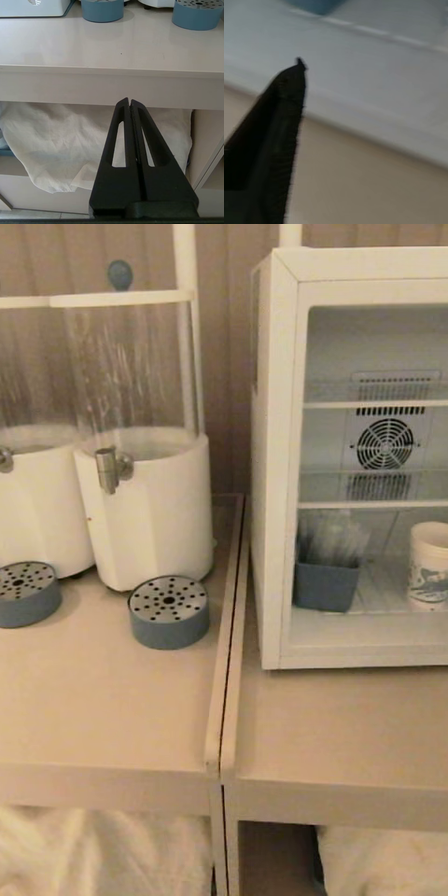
Query: What's the spatial distance between pixel 375,99 and pixel 380,194 (mm)?
Result: 64 millimeters
Query: What's the spatial distance between pixel 403,133 and pixel 306,160 (mm)?
Result: 83 millimeters
Query: What's the spatial distance between pixel 328,163 and pixel 427,150 (mm)?
Result: 78 millimeters
Query: For this image, is pixel 427,150 less than 510 millimeters away from the camera? Yes or no?
Result: yes
Query: Would you say pixel 306,160 sits under 200 millimeters away from the camera? Yes or no?
Result: no
Query: i need the depth for pixel 352,123
Report lengths in mm.
Result: 258 millimeters
Query: Estimate how far from the lens pixel 380,194 is. Report lengths in mm.
Result: 255 millimeters
Query: distance from camera to pixel 375,99 (mm)?
Result: 244 millimeters
